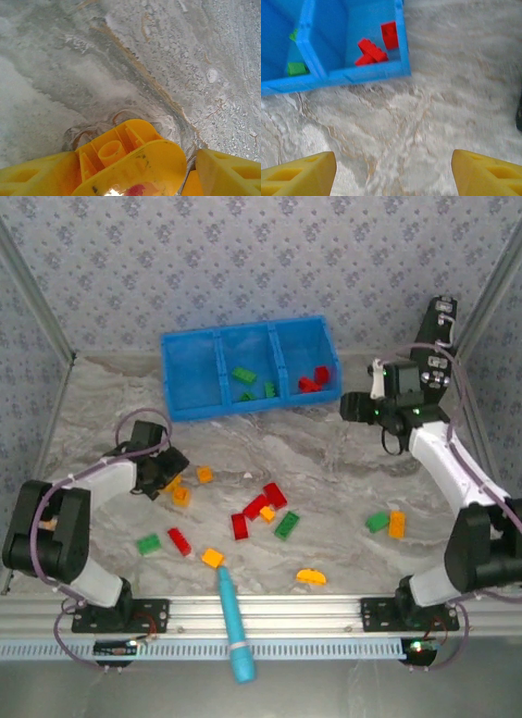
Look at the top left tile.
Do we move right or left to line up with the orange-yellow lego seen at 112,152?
left
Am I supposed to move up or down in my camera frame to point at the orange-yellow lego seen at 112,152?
up
